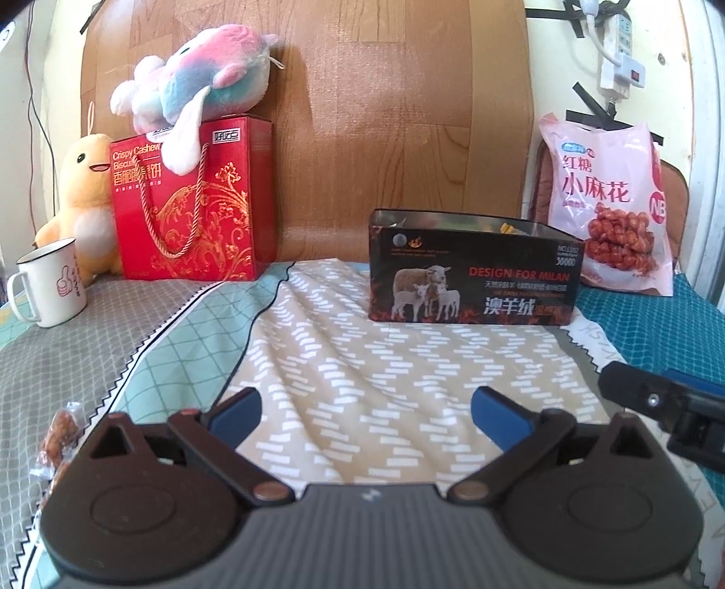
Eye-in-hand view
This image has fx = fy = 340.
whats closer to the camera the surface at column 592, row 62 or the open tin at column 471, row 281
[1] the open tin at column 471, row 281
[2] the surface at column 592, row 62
1

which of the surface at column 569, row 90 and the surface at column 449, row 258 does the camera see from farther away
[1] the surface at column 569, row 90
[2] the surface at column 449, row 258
1

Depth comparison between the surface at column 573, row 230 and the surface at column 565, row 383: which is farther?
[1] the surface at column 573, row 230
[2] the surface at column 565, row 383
1

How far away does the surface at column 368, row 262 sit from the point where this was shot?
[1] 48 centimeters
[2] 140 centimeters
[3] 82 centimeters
1

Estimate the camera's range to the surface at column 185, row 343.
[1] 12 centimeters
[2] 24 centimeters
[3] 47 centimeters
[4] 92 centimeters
2

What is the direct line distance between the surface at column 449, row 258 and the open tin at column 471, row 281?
3 centimeters.

